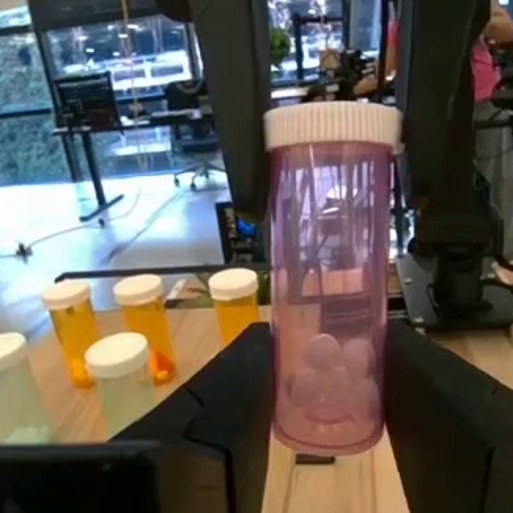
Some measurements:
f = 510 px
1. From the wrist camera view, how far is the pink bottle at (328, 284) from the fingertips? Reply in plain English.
The pink bottle at (328, 284) sits 26 mm from the gripper's fingertips.
